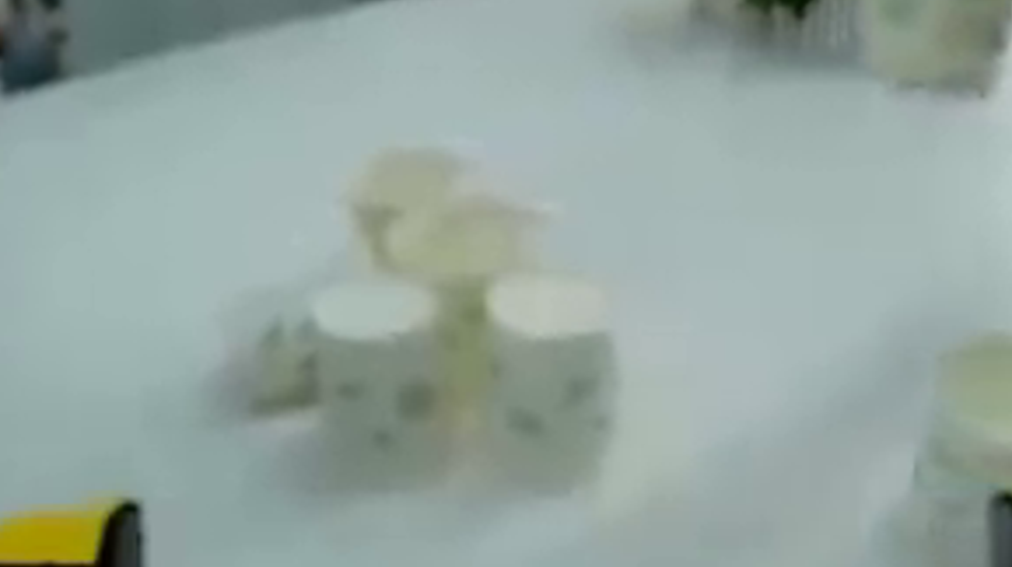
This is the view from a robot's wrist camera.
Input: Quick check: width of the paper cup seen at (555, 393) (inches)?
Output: ~1.9 inches
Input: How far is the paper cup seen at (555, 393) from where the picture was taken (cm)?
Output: ~28.7 centimetres
